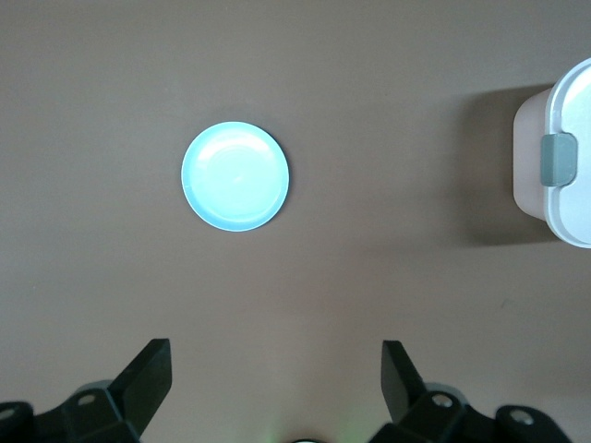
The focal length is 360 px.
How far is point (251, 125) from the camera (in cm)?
59.0
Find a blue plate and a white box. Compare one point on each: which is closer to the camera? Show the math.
Blue plate: at (236, 176), depth ≈ 62.4 cm
White box: at (565, 199), depth ≈ 44.7 cm
Depths: 44.7 < 62.4
Closer to the camera: white box
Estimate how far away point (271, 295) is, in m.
0.661
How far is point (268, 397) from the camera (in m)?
0.700
